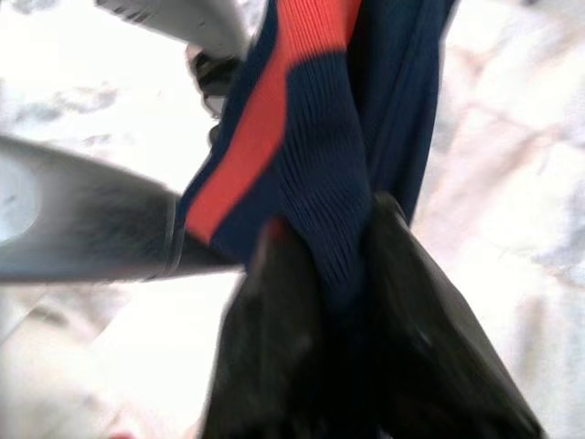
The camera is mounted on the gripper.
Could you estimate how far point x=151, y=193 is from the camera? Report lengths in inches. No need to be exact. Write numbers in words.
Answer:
Eleven inches.
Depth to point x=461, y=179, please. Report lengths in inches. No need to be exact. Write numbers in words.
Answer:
Thirty-two inches.
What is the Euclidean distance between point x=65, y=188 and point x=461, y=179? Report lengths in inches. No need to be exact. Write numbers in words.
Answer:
Thirty-one inches.
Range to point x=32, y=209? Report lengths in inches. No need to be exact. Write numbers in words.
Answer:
Eight inches.
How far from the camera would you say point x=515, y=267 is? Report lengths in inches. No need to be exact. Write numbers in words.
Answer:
Thirty-one inches.
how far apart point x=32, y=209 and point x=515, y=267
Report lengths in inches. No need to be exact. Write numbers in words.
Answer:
Thirty-three inches.
